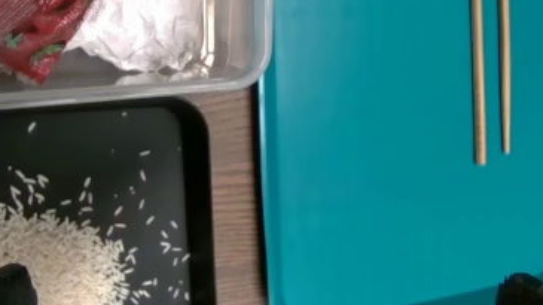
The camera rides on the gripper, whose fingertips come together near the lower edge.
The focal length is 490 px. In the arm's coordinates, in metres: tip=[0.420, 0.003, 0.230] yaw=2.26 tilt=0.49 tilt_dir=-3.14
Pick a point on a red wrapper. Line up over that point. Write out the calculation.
Red wrapper: at (30, 20)
Spot straight below the gripper: (152, 143)
Offset right in the picture ≈ -0.064 m
Offset up in the picture ≈ 0.071 m
Picture right, in the arm's axes = (cos(yaw), sin(yaw)) = (cos(2.26), sin(2.26)) = (-0.636, 0.772)
Picture up, in the arm's axes = (-sin(yaw), cos(yaw)) = (-0.772, -0.636)
Move = offset right * picture right + offset up * picture up = -0.064 * (-0.636, 0.772) + 0.071 * (-0.772, -0.636) = (-0.014, -0.095) m
Target = tip + move = (0.420, 0.003) + (-0.014, -0.095) = (0.406, -0.092) m
Distance to move = sqrt((-0.014)^2 + (-0.095)^2) = 0.096 m
Lined up to begin with (within 0.02 m)? 0.096 >= 0.02, so no
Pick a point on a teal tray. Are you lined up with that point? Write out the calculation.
Teal tray: at (403, 228)
Spot straight below the gripper: (152, 143)
Offset right in the picture ≈ 0.196 m
Offset up in the picture ≈ -0.076 m
Picture right, in the arm's axes = (cos(yaw), sin(yaw)) = (cos(2.26), sin(2.26)) = (-0.636, 0.772)
Picture up, in the arm's axes = (-sin(yaw), cos(yaw)) = (-0.772, -0.636)
Move = offset right * picture right + offset up * picture up = 0.196 * (-0.636, 0.772) + (-0.076) * (-0.772, -0.636) = (-0.066, 0.200) m
Target = tip + move = (0.420, 0.003) + (-0.066, 0.200) = (0.354, 0.203) m
Distance to move = sqrt((-0.066)^2 + 0.200^2) = 0.211 m
Lined up (within 0.02 m)? 0.211 >= 0.02, so no
